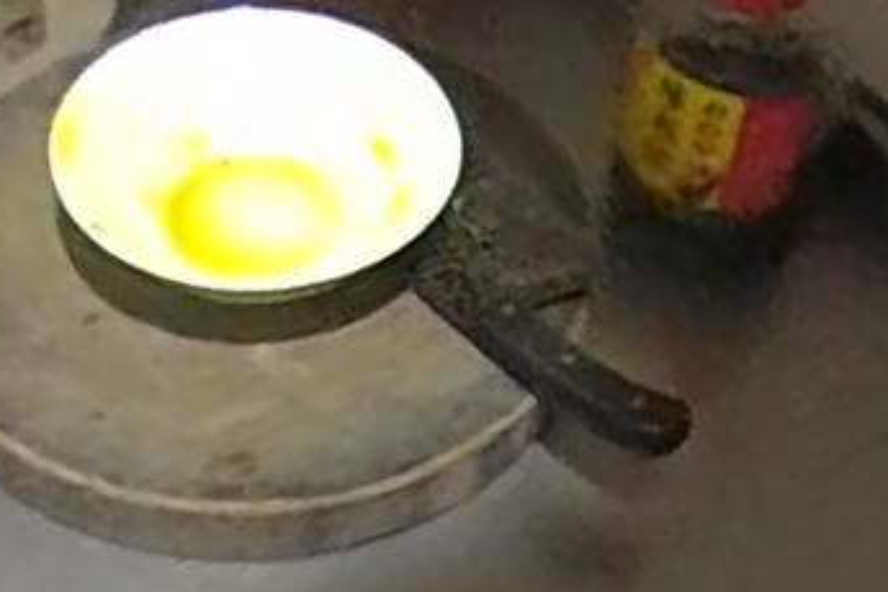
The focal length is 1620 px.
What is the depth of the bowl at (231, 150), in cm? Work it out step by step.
Opposite edges: (47, 171), (464, 171)
True size: about 20.0 cm
Apparent size = 464 - 47 = 417 px
Depth = focal length * true size / apparent size = 1620 * 20.0 / 417 = 77.7 cm
